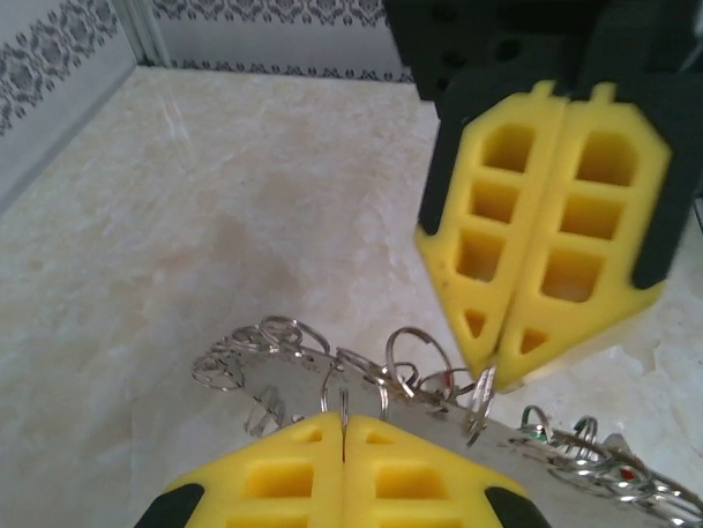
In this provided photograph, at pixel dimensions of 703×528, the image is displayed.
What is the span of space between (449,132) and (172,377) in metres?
0.32

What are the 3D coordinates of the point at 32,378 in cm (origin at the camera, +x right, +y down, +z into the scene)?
(-25.9, 9.3, 35.8)

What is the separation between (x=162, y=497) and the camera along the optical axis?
61 mm

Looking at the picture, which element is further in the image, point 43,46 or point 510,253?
point 43,46

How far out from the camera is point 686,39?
84 mm

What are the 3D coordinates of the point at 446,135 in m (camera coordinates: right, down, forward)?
(0.021, -0.029, 0.104)

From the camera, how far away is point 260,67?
721 mm

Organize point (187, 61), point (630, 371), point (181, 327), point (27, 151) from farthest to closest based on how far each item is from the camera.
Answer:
point (187, 61) > point (27, 151) > point (181, 327) > point (630, 371)

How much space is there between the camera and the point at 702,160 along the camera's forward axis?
0.269 ft

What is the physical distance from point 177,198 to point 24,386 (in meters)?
0.23

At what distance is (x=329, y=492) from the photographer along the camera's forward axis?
62 millimetres

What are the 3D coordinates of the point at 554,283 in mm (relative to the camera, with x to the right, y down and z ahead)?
(44, 4, 100)

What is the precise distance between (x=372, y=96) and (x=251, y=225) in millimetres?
259

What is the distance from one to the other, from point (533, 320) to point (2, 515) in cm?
37.4

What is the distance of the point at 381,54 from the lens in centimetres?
66.3

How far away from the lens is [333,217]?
1.503ft

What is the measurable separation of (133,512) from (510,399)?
27.4 cm

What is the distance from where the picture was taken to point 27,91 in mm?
539

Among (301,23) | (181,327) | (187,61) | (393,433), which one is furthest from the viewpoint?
(187,61)

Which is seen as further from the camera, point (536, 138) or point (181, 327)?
point (181, 327)

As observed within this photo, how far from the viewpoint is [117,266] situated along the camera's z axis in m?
0.43

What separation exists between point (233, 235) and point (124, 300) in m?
0.12
